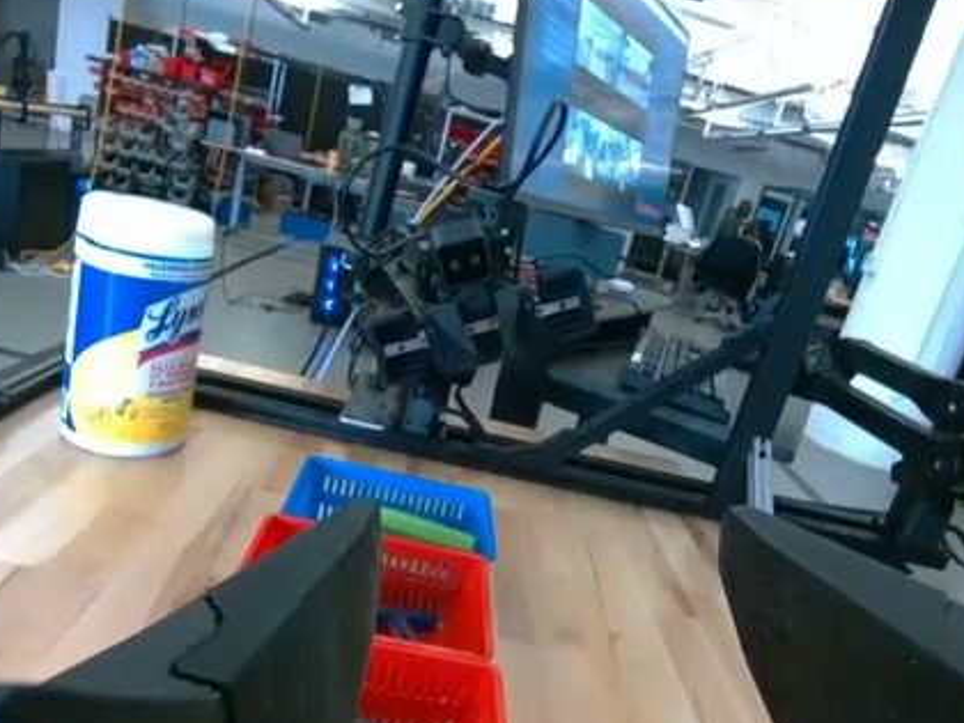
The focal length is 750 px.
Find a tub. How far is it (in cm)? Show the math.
Position in the image: (141, 329)
Edge pixels: (113, 455), (151, 199)
Size in the image = √((151 − 113)² + (455 − 199)²) = 259 px
Actual size ≈ 20.7 cm
Distance from the camera = focal length × actual size / size in the image = 750 × 20.7 / 259 = 59.9 cm
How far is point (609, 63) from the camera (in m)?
1.03
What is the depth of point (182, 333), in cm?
60.1
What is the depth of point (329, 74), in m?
4.07
